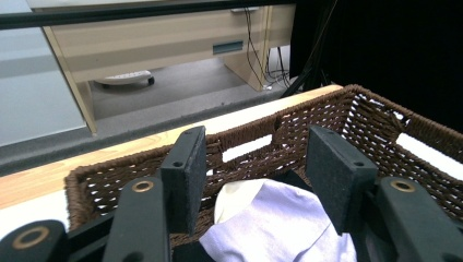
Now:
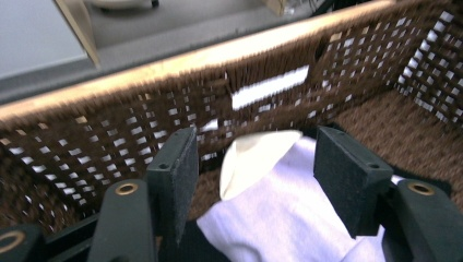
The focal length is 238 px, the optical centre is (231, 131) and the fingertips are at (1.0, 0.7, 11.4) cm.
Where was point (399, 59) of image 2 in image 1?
[335, 128]
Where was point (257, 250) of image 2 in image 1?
[241, 255]
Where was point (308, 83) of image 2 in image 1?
[273, 145]
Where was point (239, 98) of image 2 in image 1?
[227, 154]
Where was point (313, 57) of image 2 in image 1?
[273, 128]
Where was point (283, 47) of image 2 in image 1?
[253, 122]
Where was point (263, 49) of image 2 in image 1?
[241, 124]
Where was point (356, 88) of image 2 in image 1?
[308, 148]
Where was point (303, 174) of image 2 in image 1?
[271, 205]
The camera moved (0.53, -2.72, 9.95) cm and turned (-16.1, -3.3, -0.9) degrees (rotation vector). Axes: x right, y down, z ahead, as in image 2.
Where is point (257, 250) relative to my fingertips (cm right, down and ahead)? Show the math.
In image 1: (241, 255)
Lens distortion: small
Corrected for the turn = (241, 255) rotated by (16.1, 3.3, 0.9) degrees = (252, 180)
Shift in y = 180 - 250 = -70 px
Pixels from centre = 180 - 131 = 49 px
Depth = (focal length * move down - pixels from centre * move ahead) / shift = (238 * (-2.72) - 49 * 9.95) / (-70) = (-647.36 - 487.55) / (-70) = -1134.91 / (-70) = 16.2 cm
Right of the camera: about 1.8 cm
Down from the camera: about 8.2 cm
Offset = (right, down, depth) - fingertips = (1.8, 8.2, 16.2) - (1.0, 0.7, 11.4) = (0.8, 7.5, 4.8) cm
Between the fingers? no
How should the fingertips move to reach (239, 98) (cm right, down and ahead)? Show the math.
In image 1: (227, 154)
Lens distortion: small
Corrected for the turn = (227, 154) rotated by (16.1, 3.3, 0.9) degrees = (241, 87)
Shift in y = 87 - 98 = -11 px
Pixels from centre = 87 - 131 = -44 px
Depth = (focal length * move down - pixels from centre * move ahead) / shift = (238 * (-2.72) - (-44) * 9.95) / (-11) = (-647.36 - (-437.8)) / (-11) = -209.56 / (-11) = 19.1 cm
Right of the camera = (x - centre x) * depth / focal length = (239 - 231) * 19.1 / 238 = 0.6 cm
Down from the camera = (y - centre y) * depth / focal length = (98 - 131) * 19.1 / 238 = -2.6 cm
Offset = (right, down, depth) - fingertips = (0.6, -2.6, 19.1) - (1.0, 0.7, 11.4) = (-0.4, -3.3, 7.7) cm
Between the fingers? no
